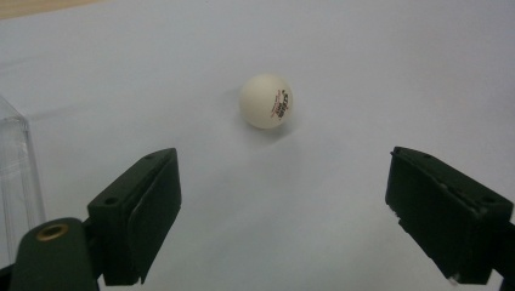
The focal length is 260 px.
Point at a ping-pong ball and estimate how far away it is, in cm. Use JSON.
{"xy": [265, 93], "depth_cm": 17.8}
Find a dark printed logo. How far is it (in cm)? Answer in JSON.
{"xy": [279, 108], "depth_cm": 18.0}
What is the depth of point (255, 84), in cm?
18.2
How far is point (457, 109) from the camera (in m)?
0.244
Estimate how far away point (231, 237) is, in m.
0.162
